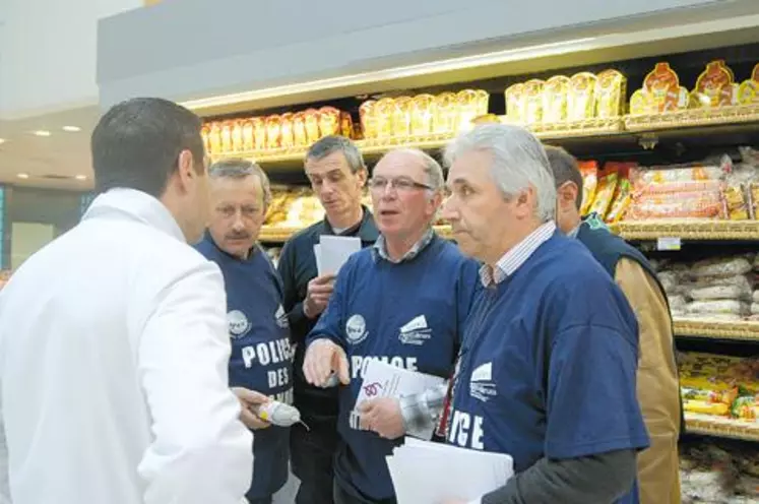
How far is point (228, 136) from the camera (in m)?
4.457
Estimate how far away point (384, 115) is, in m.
3.754
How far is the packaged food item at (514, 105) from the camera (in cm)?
338.5
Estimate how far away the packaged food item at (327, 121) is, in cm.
407.4
